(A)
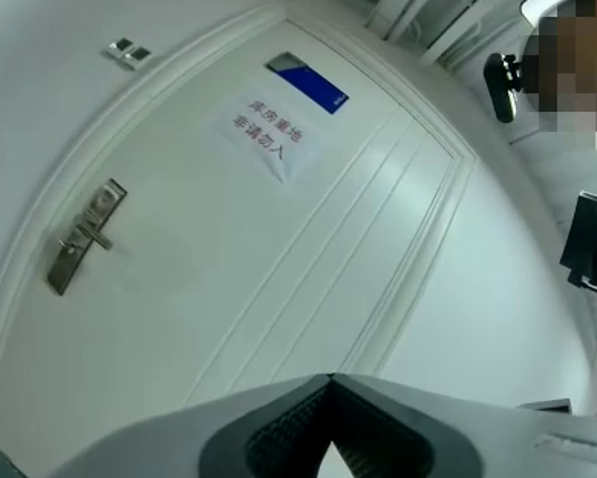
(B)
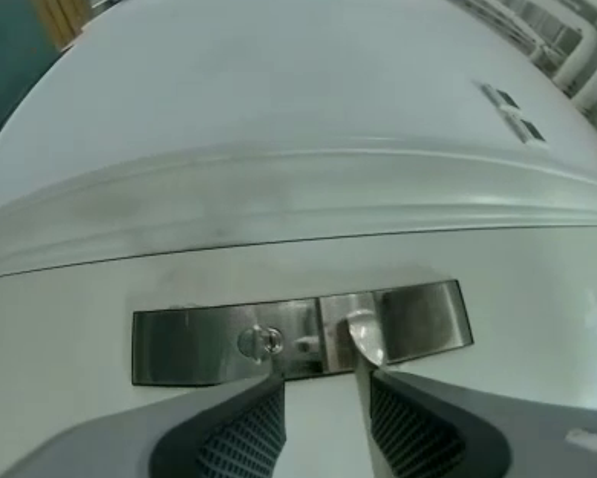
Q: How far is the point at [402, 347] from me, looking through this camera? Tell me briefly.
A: Roughly 18.1 cm from the viewpoint.
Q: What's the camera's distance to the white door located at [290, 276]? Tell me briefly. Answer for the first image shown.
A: 60.5 cm from the camera.
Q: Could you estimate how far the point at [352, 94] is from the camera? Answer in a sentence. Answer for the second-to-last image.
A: The depth is 80.7 cm.
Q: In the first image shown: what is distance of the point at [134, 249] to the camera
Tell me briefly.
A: Depth: 52.8 cm.
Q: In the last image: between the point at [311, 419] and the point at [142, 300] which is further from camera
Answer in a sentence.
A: I'd go with the point at [142, 300].
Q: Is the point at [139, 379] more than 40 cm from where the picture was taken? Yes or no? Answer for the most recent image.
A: no
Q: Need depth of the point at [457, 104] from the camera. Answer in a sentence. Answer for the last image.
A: Its depth is about 36.9 cm.
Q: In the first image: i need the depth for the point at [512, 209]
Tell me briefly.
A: Approximately 93.3 cm.
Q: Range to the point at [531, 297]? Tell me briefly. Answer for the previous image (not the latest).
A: About 85.4 cm.
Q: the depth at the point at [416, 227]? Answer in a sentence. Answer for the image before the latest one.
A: The depth is 74.5 cm.
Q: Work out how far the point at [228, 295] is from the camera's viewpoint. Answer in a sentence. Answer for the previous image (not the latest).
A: I'd estimate 55.8 cm.
